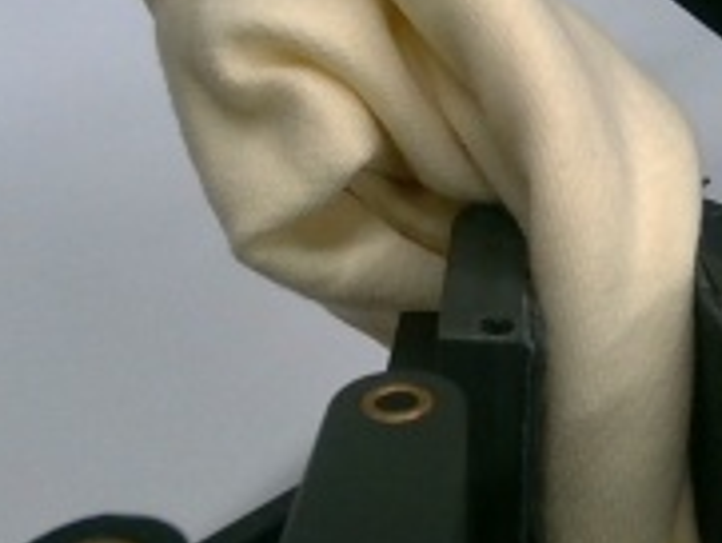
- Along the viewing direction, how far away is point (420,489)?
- 6 centimeters
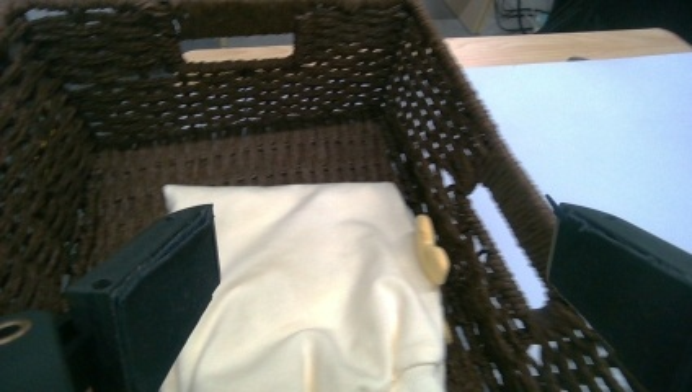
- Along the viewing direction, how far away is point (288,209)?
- 24 centimeters
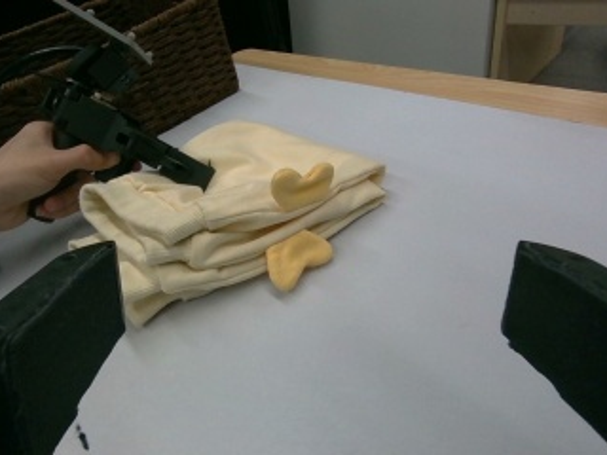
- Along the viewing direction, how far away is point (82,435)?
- 21 centimeters
